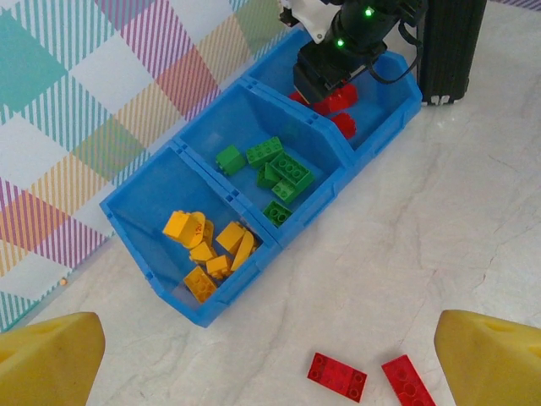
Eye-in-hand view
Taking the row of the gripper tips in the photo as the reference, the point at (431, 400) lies below it.
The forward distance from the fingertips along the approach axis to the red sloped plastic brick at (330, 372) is 19 centimetres.
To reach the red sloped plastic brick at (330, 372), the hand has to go right.
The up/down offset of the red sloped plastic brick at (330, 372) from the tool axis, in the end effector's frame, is 28 centimetres down.
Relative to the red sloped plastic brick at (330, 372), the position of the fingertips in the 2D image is higher.
